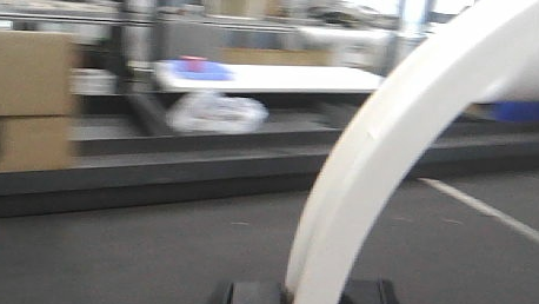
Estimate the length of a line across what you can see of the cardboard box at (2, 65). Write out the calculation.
Real span ≈ 13.1 cm
Edges: (2, 31), (2, 114)
Span in pixels = 114 - 31 = 83 px
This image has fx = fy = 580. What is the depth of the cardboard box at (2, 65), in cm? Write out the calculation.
Distance = focal length · real span / span in pixels = 580 · 13.1 / 83 = 91.5 cm
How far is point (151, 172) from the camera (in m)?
1.008
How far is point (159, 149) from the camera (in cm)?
123.2
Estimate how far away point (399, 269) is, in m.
0.896
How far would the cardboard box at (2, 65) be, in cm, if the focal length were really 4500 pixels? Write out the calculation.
Distance = focal length · real span / span in pixels = 4500 · 13.1 / 83 = 710.2 cm
